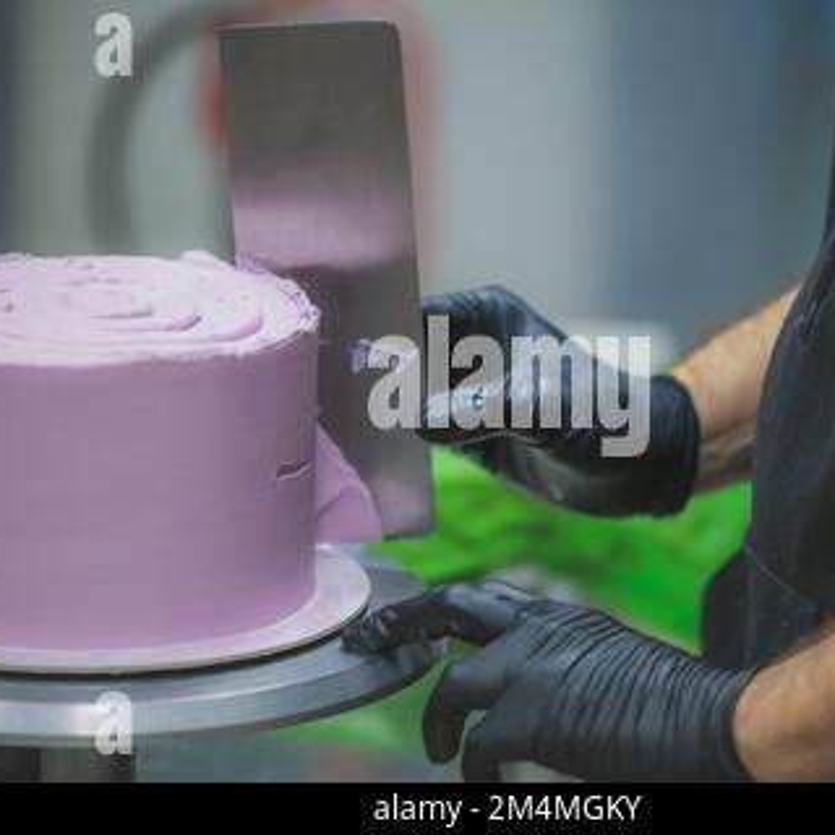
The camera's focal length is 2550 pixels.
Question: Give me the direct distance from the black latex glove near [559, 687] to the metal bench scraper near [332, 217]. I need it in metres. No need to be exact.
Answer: 0.25 m

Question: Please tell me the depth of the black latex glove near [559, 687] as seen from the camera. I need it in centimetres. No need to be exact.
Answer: 115 cm

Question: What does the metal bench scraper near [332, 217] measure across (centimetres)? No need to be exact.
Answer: 8 cm

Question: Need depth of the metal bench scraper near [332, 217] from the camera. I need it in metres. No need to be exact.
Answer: 1.22 m

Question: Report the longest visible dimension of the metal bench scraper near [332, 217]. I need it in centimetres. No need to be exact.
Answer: 25 cm

